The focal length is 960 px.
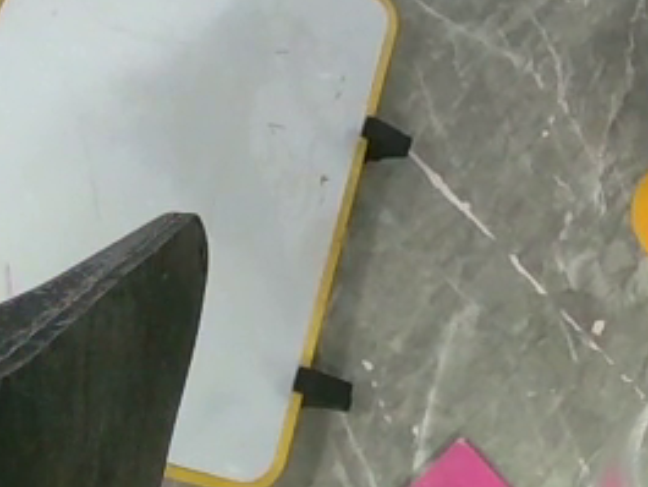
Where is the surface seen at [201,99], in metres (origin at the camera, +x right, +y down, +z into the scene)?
(-0.064, -0.078, 0.518)

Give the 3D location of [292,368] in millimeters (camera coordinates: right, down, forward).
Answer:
(-15, 63, 510)

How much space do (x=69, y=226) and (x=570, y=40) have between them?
320 mm

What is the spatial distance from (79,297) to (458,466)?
16.58 inches

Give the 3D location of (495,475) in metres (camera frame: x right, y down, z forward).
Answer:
(0.089, 0.119, 0.504)

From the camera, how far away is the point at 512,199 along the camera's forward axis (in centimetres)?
55.7

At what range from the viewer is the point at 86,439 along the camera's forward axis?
11.0cm

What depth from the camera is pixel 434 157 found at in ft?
1.880

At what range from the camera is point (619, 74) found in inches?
22.59

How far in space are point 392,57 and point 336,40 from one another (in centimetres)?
5.4

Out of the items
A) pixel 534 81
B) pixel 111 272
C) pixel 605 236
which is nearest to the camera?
pixel 111 272

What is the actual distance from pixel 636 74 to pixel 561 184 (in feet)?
0.296

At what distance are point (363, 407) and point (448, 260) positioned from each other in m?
0.094

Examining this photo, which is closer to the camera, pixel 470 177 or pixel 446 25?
pixel 470 177

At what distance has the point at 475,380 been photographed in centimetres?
52.6

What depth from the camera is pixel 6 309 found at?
11.0cm

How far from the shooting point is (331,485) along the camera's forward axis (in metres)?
0.520

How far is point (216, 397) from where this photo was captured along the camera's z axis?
0.492m

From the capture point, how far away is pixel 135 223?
49.1cm

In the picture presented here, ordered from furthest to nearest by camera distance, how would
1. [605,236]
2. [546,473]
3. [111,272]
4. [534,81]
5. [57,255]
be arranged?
[534,81] → [605,236] → [546,473] → [57,255] → [111,272]

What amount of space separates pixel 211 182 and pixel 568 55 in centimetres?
23.9

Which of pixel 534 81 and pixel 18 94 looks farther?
pixel 534 81

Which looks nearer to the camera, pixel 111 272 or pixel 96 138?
pixel 111 272
